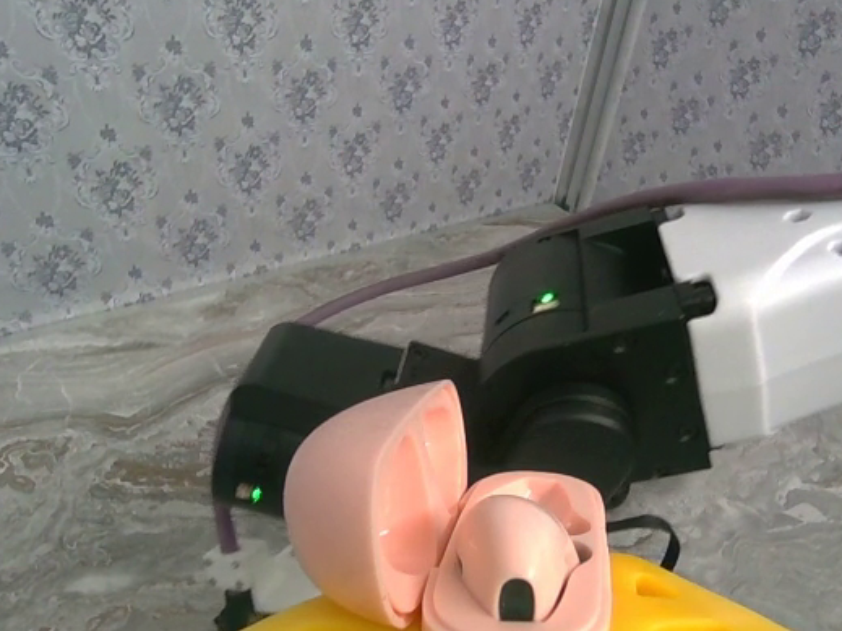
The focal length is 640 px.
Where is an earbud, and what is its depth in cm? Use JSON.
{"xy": [516, 552], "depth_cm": 6.5}
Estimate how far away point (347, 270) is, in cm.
68.0
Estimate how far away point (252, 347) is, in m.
0.555
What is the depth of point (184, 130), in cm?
54.6
